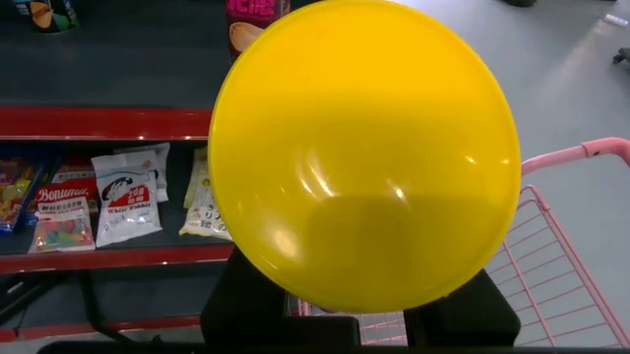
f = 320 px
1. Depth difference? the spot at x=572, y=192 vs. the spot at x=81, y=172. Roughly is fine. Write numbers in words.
seventy-eight centimetres
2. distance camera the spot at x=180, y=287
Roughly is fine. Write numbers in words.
one hundred six centimetres
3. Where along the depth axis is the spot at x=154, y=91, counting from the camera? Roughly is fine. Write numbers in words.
forty-three centimetres
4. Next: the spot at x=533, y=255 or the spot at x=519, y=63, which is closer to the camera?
the spot at x=533, y=255
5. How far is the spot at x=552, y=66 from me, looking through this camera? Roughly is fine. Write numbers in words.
two hundred twenty-two centimetres
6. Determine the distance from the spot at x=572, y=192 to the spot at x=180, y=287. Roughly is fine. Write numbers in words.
one hundred seventy-nine centimetres
